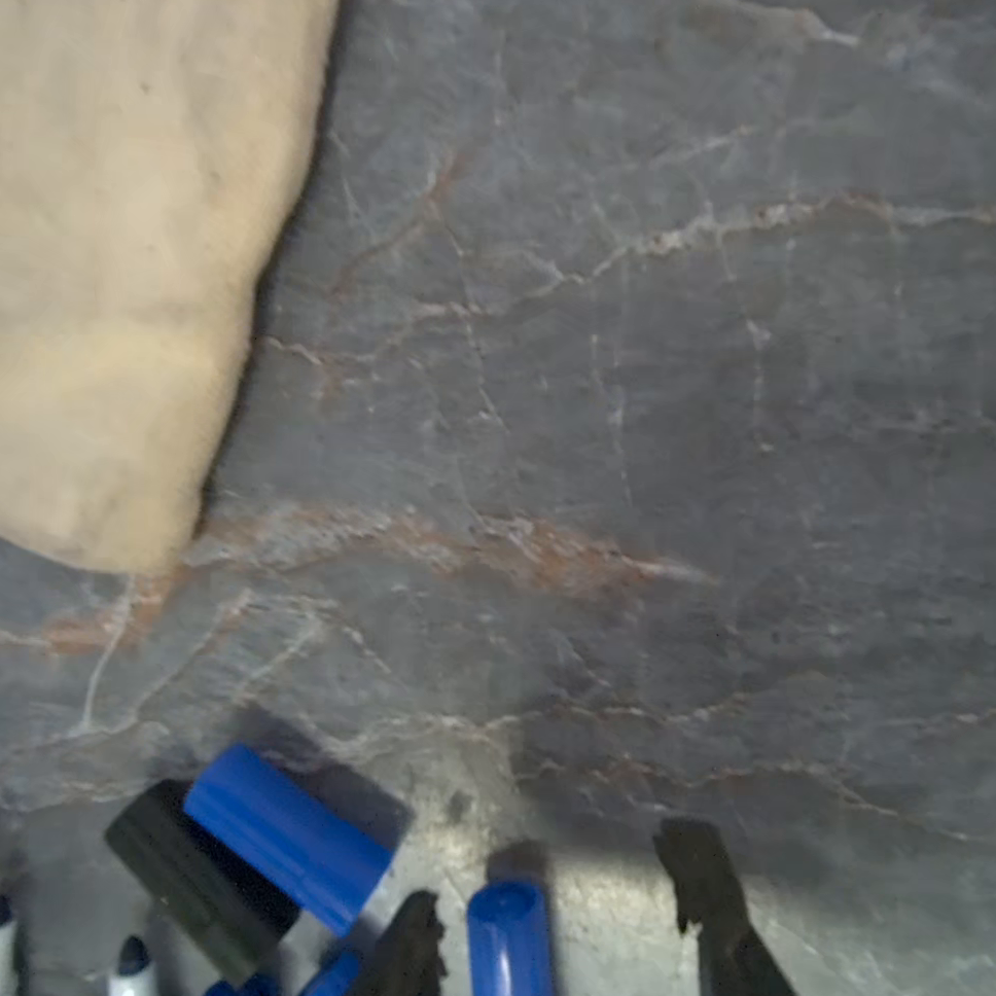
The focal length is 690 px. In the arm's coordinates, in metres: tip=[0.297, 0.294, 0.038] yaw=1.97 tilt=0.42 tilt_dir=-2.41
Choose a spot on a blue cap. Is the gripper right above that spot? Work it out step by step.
Blue cap: at (319, 858)
Going straight down, the gripper lands at: (580, 835)
Gap right in the image ≈ -0.042 m
Gap up in the image ≈ -0.001 m
Image right, in the arm's axes = (cos(yaw), sin(yaw)) = (cos(1.97), sin(1.97)) = (-0.389, 0.921)
Image up, in the arm's axes = (-sin(yaw), cos(yaw)) = (-0.921, -0.389)
Move = gap right * image right + gap up * image up = -0.042 * (-0.389, 0.921) + (-0.001) * (-0.921, -0.389) = (0.017, -0.038) m
Target = tip + move = (0.297, 0.294) + (0.017, -0.038) = (0.314, 0.256) m
Distance to move = sqrt(0.017^2 + (-0.038)^2) = 0.042 m
Lined up (within 0.02 m)? 0.042 >= 0.02, so no
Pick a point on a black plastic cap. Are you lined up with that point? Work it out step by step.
Black plastic cap: at (229, 910)
Going straight down, the gripper lands at: (580, 835)
Gap right in the image ≈ -0.059 m
Gap up in the image ≈ -0.010 m
Image right, in the arm's axes = (cos(yaw), sin(yaw)) = (cos(1.97), sin(1.97)) = (-0.389, 0.921)
Image up, in the arm's axes = (-sin(yaw), cos(yaw)) = (-0.921, -0.389)
Move = gap right * image right + gap up * image up = -0.059 * (-0.389, 0.921) + (-0.010) * (-0.921, -0.389) = (0.032, -0.050) m
Target = tip + move = (0.297, 0.294) + (0.032, -0.050) = (0.329, 0.244) m
Distance to move = sqrt(0.032^2 + (-0.050)^2) = 0.059 m
Lined up (within 0.02 m)? 0.059 >= 0.02, so no
